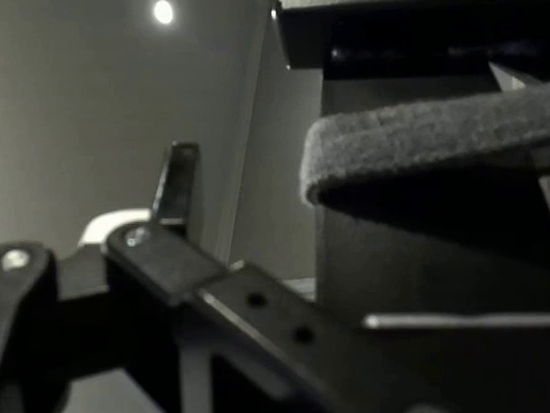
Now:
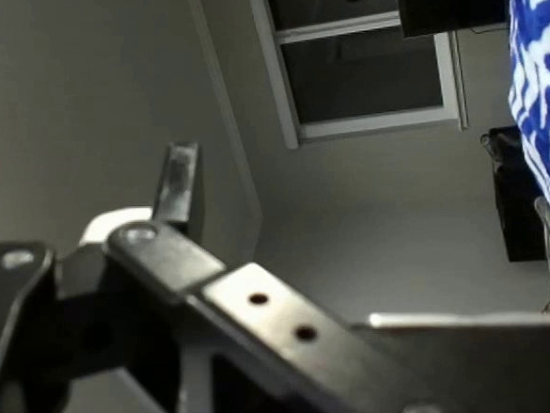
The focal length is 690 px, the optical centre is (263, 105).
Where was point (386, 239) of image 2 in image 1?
hidden
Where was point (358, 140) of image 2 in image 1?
out of view
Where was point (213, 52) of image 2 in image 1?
out of view
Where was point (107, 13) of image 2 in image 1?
out of view
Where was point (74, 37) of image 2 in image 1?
out of view
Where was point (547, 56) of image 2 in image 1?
out of view
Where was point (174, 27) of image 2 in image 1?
out of view
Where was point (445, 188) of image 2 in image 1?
out of view
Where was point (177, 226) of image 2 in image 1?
on the gripper
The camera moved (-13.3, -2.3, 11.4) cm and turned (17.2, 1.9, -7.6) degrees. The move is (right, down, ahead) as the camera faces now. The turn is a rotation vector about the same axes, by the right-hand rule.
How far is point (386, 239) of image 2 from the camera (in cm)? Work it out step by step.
Same point in image 1: hidden, so can't triangulate
Depth by eye ≈ 450.4 cm
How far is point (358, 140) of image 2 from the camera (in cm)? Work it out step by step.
Same point in image 1: out of view, so can't triangulate
Depth by eye ≈ 468.8 cm
